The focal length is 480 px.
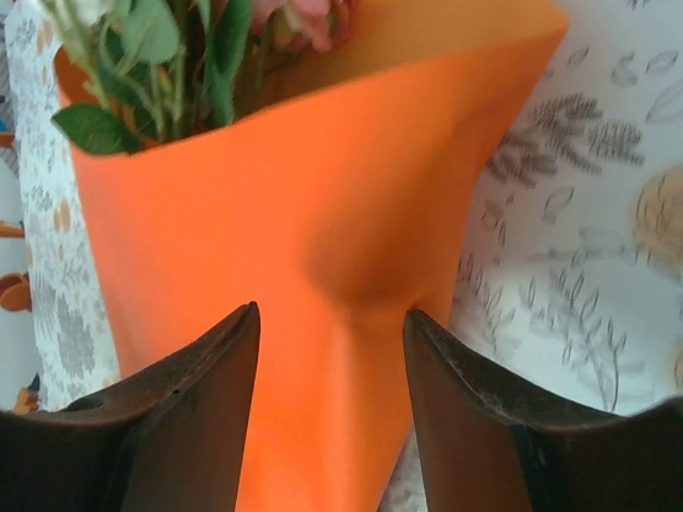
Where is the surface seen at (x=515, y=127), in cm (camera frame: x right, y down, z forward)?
(5.5, -4.1, 15.2)

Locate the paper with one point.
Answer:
(308, 233)

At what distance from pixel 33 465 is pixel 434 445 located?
0.078 meters

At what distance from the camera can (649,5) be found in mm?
124

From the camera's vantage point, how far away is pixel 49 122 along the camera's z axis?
54.7 cm

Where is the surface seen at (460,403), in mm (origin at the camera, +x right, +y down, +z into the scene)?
(20, 25, 82)

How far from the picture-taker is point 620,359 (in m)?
0.137

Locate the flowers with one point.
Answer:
[184,37]

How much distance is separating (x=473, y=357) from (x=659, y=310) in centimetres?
6.4

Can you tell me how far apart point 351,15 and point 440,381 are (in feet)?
0.511

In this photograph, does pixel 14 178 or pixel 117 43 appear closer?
pixel 117 43

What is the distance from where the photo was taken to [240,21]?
17.2 cm

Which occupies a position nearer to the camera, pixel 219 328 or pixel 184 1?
pixel 219 328

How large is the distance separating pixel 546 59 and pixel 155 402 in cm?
13.7

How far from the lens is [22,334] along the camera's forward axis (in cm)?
76.4

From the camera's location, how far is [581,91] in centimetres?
13.7

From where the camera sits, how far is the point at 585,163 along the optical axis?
13.8 cm

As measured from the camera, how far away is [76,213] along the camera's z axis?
1.637 ft

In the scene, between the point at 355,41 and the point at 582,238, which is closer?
the point at 582,238
